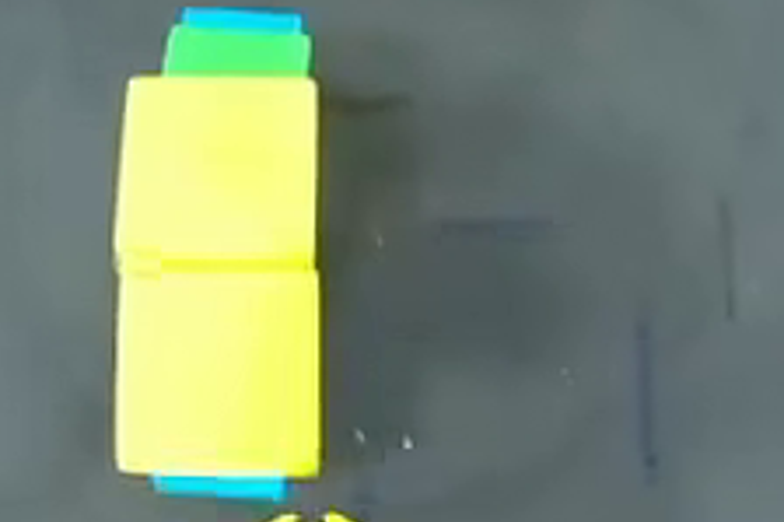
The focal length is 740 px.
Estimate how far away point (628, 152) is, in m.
0.210
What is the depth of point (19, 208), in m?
0.197
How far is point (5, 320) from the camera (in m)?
0.191
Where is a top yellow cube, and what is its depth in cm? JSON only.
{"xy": [218, 148], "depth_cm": 11.0}
